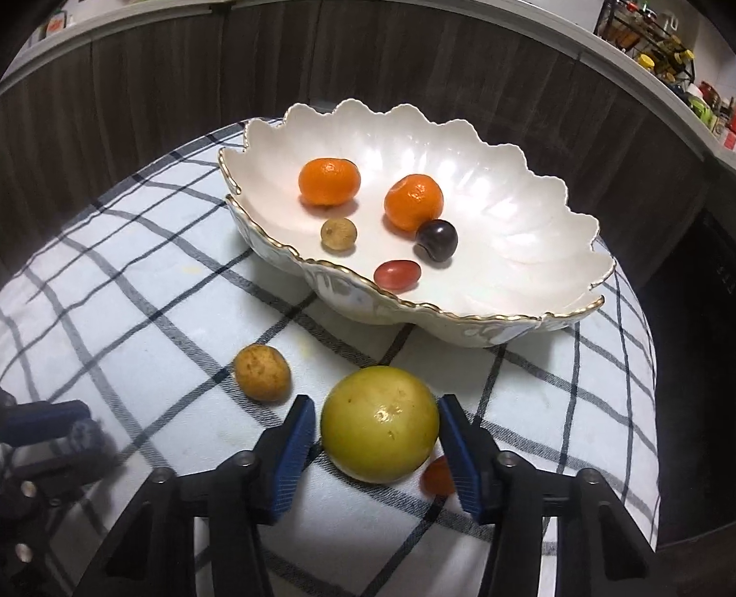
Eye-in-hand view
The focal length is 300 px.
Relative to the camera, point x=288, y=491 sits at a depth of 2.9 inches.
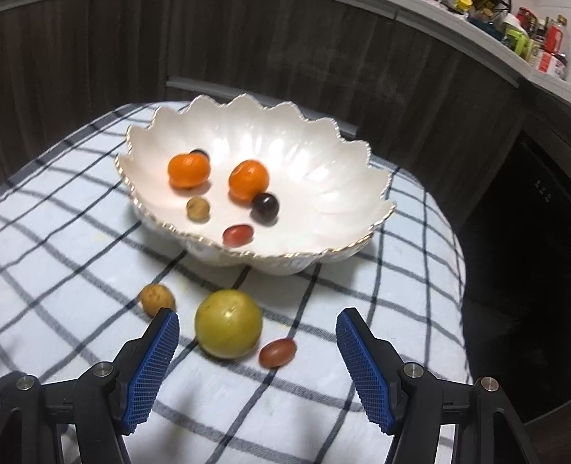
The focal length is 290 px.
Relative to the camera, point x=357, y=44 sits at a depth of 22.4 inches.
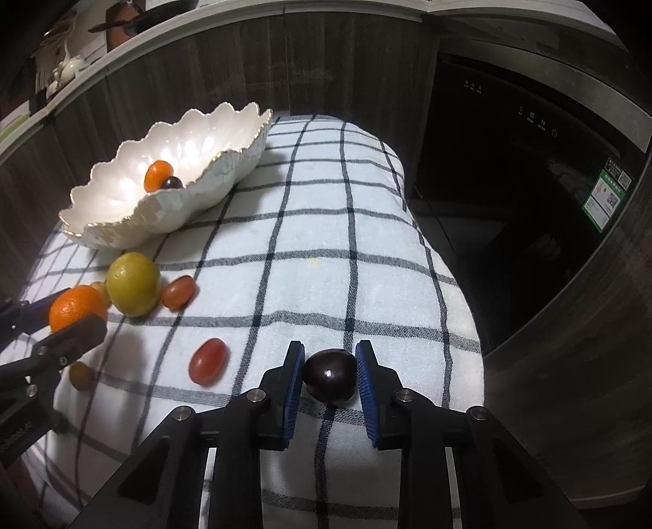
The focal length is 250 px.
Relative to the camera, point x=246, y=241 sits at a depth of 7.8 inches.
